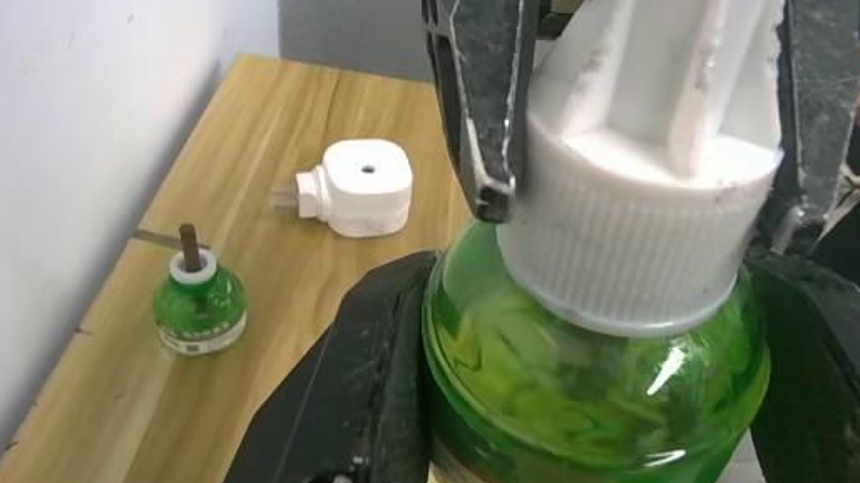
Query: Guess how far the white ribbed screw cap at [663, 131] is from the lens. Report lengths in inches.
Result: 2.3
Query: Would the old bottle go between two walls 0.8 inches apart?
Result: no
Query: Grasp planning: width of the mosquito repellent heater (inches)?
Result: 2.7
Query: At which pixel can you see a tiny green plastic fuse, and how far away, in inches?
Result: not in this picture
